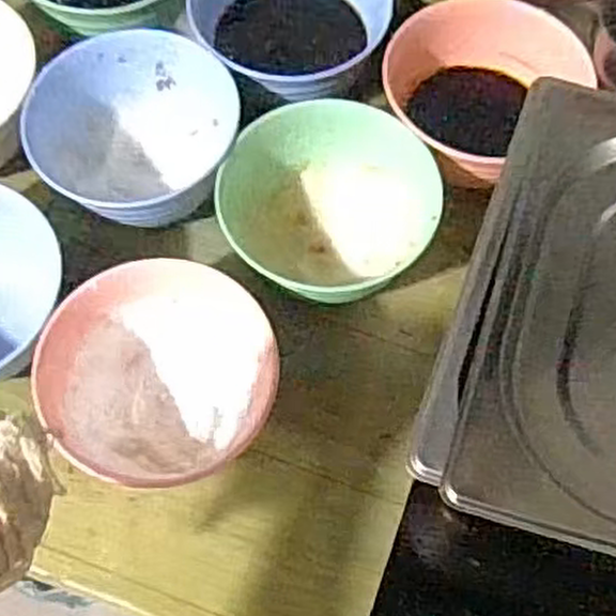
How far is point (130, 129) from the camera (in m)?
0.614
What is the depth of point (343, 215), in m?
0.599
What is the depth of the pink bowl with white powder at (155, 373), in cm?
59.8
